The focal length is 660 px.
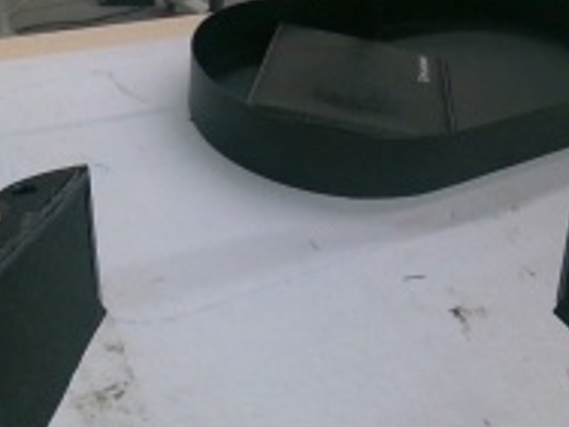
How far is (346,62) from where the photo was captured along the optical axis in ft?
1.14

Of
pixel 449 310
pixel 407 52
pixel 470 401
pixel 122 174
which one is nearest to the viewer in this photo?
pixel 470 401

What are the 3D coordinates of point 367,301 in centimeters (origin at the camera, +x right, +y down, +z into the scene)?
(2.9, 3.0, 23.0)

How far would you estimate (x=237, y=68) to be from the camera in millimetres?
358

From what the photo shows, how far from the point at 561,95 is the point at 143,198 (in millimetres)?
254

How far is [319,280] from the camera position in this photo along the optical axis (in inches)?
9.27

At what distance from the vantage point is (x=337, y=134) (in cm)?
25.8

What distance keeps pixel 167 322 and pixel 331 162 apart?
9.6cm

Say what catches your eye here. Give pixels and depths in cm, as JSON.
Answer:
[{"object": "tray", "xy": [540, 122], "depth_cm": 30.1}]

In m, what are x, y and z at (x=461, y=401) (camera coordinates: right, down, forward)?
(0.053, 0.056, 0.200)

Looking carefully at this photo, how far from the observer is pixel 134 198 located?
262 millimetres

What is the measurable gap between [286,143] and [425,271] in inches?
2.95

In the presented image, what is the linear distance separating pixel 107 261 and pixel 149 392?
0.193 ft

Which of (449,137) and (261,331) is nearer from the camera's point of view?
(261,331)

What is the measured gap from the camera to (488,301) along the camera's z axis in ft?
0.78

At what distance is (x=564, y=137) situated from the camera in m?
0.32

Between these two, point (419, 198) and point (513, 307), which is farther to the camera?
point (419, 198)

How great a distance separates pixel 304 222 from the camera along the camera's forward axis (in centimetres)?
26.1
